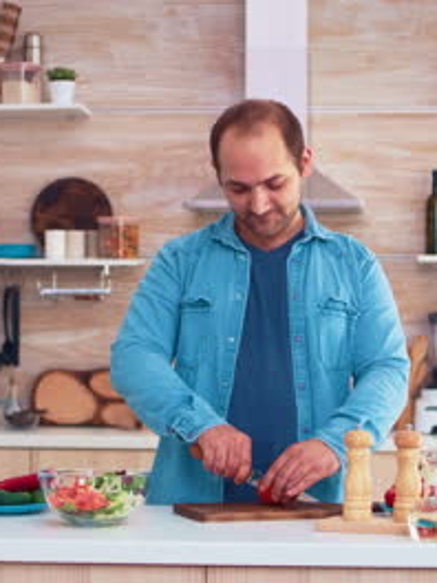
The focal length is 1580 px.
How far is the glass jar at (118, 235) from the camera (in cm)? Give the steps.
Opposite edges: (118, 216), (118, 258)
Actual size ~ 15.6 cm
Size in the image = 258 - 216 = 42 px
Depth = focal length * actual size / size in the image = 1580 * 15.6 / 42 = 586.9 cm
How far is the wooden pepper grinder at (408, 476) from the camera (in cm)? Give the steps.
Opposite edges: (408, 430), (405, 524)
Actual size ~ 15.6 cm
Size in the image = sqrt((408 - 405)**2 + (524 - 430)**2) = 94 px
Depth = focal length * actual size / size in the image = 1580 * 15.6 / 94 = 262.2 cm
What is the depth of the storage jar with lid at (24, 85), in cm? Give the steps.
Opposite edges: (0, 83), (42, 84)
Actual size ~ 15.9 cm
Size in the image = sqrt((42 - 0)**2 + (84 - 83)**2) = 42 px
Depth = focal length * actual size / size in the image = 1580 * 15.9 / 42 = 598.1 cm
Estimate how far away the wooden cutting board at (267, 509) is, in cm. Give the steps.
Opposite edges: (174, 513), (341, 509)
Actual size ~ 28.4 cm
Size in the image = sqrt((341 - 174)**2 + (513 - 509)**2) = 167 px
Depth = focal length * actual size / size in the image = 1580 * 28.4 / 167 = 268.7 cm
